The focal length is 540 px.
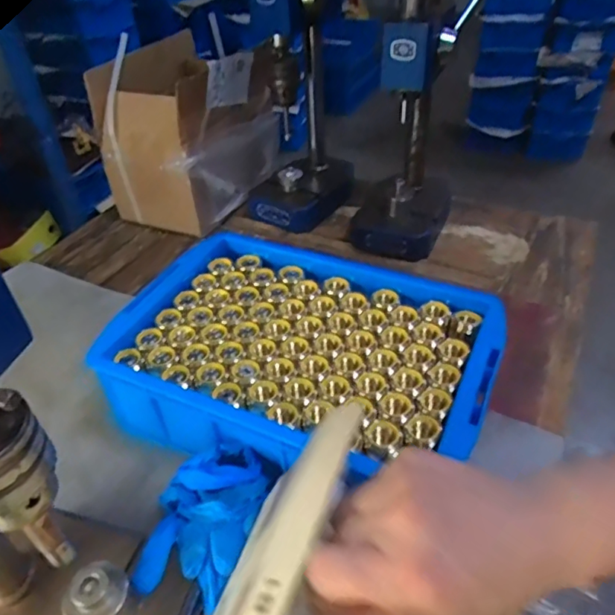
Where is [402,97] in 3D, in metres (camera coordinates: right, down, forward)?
(0.122, -0.270, 0.690)

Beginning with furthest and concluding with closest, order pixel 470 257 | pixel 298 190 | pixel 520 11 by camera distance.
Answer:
1. pixel 520 11
2. pixel 298 190
3. pixel 470 257

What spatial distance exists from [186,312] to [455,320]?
275 mm

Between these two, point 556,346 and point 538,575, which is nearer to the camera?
point 538,575

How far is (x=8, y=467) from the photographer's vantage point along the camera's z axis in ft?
0.801

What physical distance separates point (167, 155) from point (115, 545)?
55.5 cm

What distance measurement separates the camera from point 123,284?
0.777 m

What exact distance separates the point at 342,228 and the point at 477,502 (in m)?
0.647

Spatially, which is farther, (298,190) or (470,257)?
(298,190)

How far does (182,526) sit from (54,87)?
1724 mm

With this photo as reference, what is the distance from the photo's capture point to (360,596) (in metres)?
0.222

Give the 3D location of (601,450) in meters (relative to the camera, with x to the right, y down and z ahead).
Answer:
(0.665, 0.324, 1.210)

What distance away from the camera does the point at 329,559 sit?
0.758 ft

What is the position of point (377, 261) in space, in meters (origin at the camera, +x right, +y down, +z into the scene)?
(0.106, -0.069, 0.808)

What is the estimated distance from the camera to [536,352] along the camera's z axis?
617mm

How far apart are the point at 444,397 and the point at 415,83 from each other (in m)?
0.420

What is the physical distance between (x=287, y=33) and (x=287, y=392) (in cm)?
50.8

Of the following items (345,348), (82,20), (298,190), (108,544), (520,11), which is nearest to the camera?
(108,544)

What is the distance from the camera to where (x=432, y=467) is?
0.848 feet

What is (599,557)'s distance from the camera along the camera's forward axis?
0.823 ft

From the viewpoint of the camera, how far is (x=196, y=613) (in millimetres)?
393

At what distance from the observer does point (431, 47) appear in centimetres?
65.3

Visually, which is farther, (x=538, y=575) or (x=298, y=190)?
(x=298, y=190)
